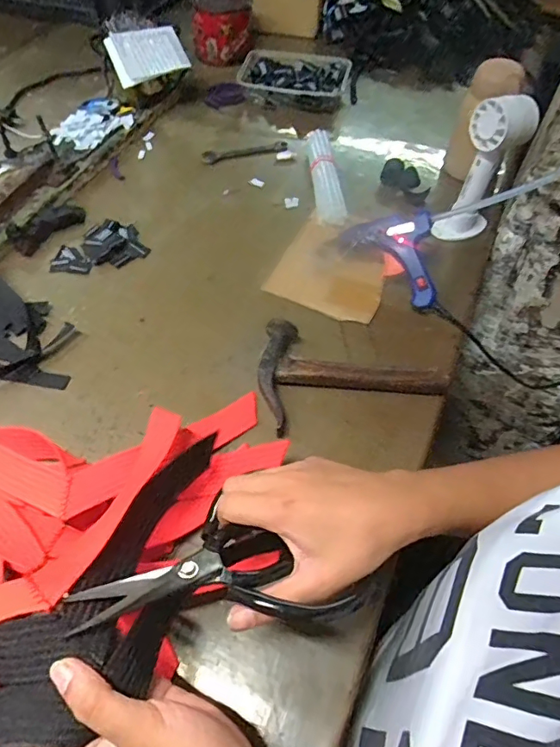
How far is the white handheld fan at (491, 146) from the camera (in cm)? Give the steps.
Edge pixels: (518, 94), (444, 241)
Actual size ≈ 19.1 cm
Size in the image = sqrt((518 - 444)^2 + (241 - 94)^2) = 165 px
Focal length ≈ 500 px
Depth = focal length * actual size / size in the image = 500 * 19.1 / 165 = 57.9 cm
